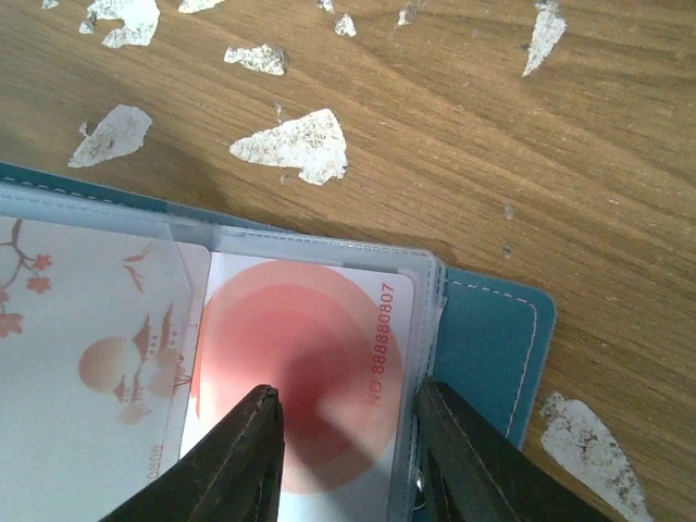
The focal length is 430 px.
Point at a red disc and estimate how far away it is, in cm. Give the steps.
Position in the image: (315, 326)
Edges: (211, 297), (387, 442)
Apparent size = √((387 − 211)² + (442 − 297)²) = 228 px
Physical size ≈ 5.3 cm
Depth = focal length × physical size / apparent size = 430 × 5.3 / 228 = 10.0 cm
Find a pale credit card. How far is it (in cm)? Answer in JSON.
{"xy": [87, 348], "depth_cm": 8.4}
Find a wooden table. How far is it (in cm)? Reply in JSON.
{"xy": [435, 131], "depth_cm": 9.5}
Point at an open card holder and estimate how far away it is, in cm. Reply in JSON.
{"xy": [489, 348], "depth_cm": 9.1}
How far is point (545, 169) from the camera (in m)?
0.088
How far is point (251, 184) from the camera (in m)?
0.114
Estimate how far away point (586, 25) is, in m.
0.083
